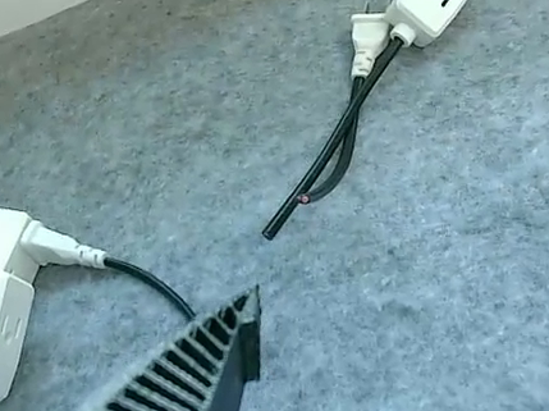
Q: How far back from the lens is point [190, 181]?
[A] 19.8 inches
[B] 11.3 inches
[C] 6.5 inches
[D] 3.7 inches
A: [B] 11.3 inches
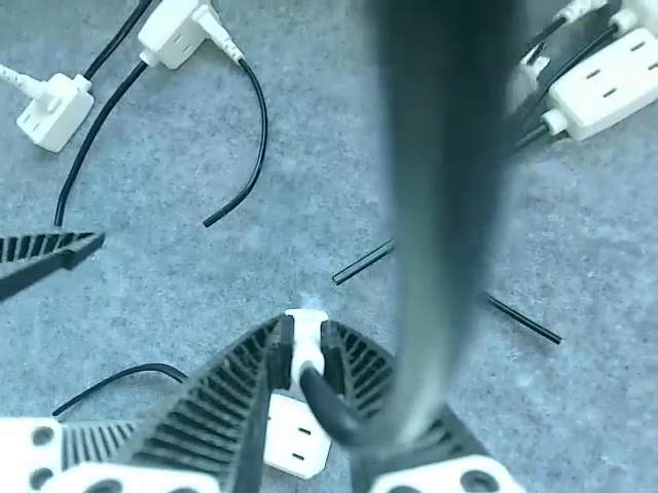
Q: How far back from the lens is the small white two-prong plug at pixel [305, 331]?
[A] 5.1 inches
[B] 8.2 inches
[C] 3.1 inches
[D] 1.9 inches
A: [A] 5.1 inches
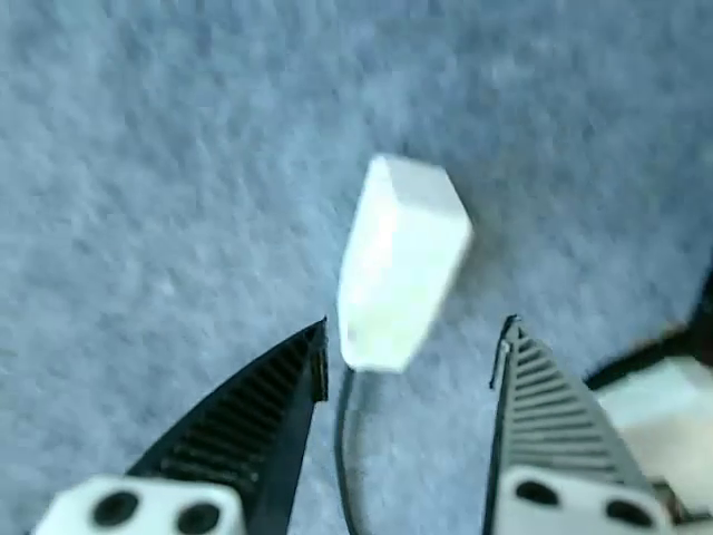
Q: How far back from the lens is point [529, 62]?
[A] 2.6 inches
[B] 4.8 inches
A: [B] 4.8 inches
